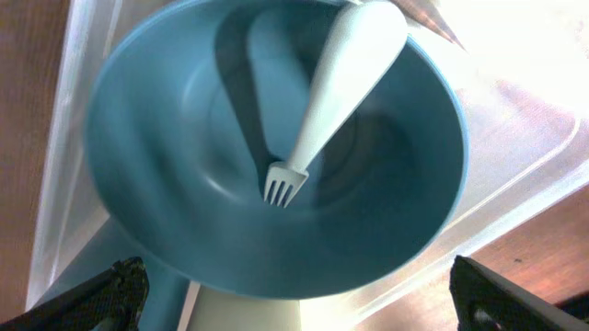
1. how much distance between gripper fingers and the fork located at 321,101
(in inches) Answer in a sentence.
Distance is 2.5 inches.
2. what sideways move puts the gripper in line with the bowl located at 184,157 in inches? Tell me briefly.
2.7 inches to the left, roughly.
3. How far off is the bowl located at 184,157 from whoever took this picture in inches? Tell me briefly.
Depth: 7.5 inches.
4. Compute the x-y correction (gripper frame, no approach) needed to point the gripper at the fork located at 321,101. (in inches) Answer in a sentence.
The gripper should go 0.4 inches to the right and 1.8 inches up.
